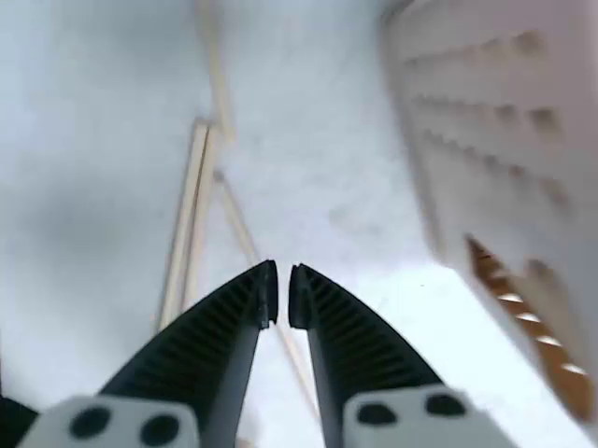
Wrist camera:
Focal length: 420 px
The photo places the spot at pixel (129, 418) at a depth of 2.9in.
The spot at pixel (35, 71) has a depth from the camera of 8.1in.
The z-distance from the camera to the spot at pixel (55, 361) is 9.9in.
